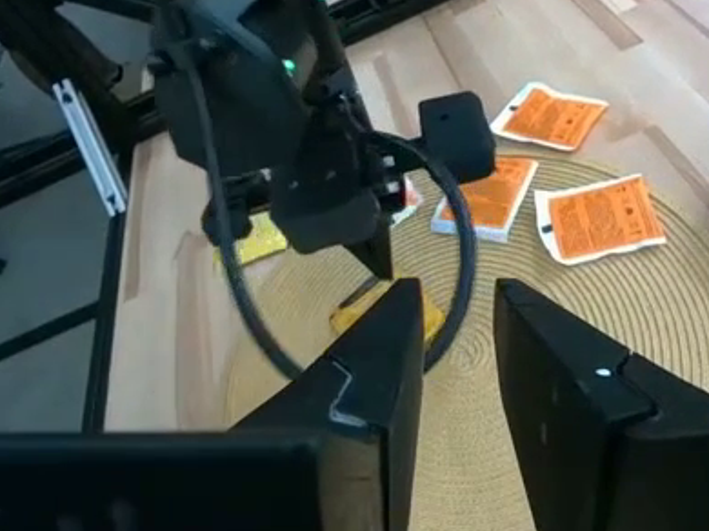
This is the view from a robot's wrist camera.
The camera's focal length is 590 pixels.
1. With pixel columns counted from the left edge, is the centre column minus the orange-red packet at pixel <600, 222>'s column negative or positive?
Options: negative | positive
negative
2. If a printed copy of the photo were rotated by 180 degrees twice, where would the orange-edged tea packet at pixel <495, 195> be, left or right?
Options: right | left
right
